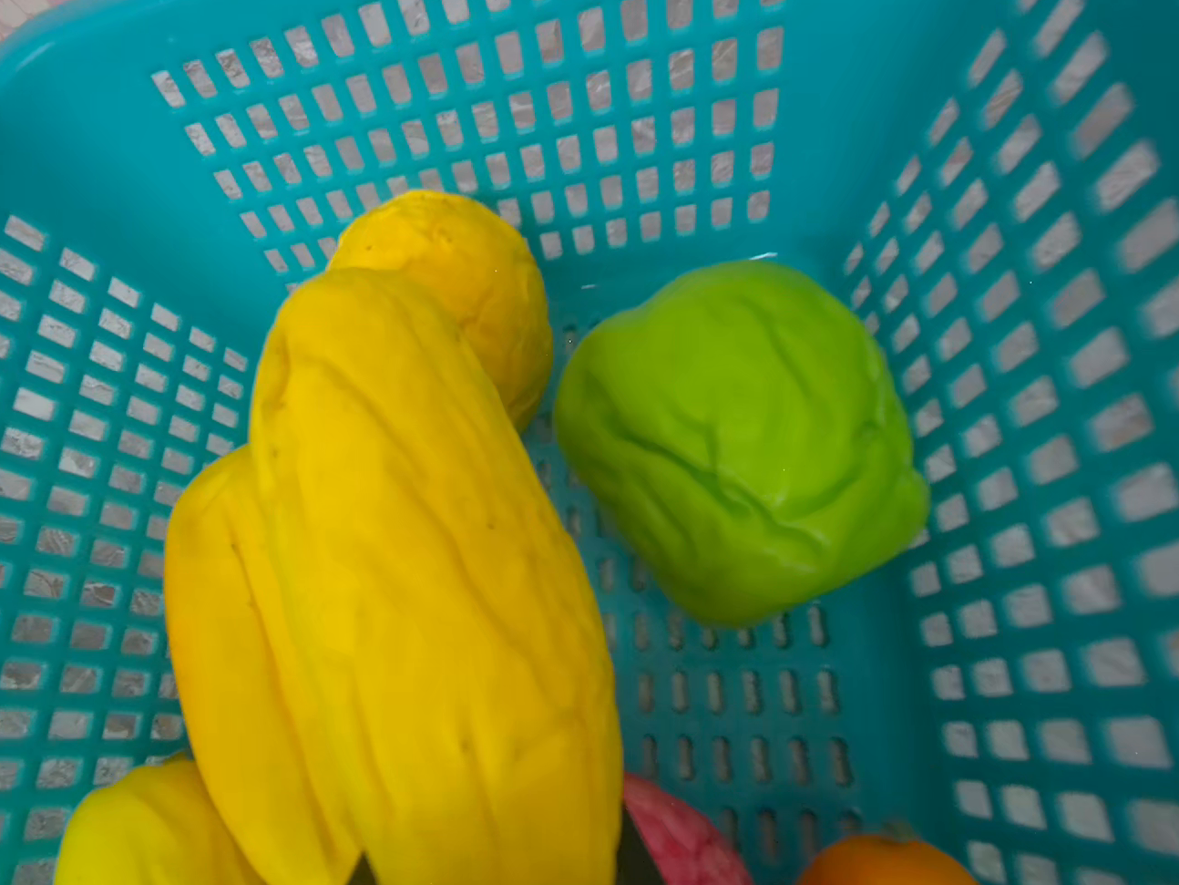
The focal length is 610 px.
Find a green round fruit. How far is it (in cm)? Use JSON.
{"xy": [742, 440], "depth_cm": 11.5}
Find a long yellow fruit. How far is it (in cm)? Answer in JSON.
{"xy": [429, 610], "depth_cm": 7.3}
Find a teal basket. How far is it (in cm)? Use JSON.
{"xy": [479, 67], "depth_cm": 16.1}
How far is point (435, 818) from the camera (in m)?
0.07
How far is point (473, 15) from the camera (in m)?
0.15
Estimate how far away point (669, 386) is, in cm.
12.3
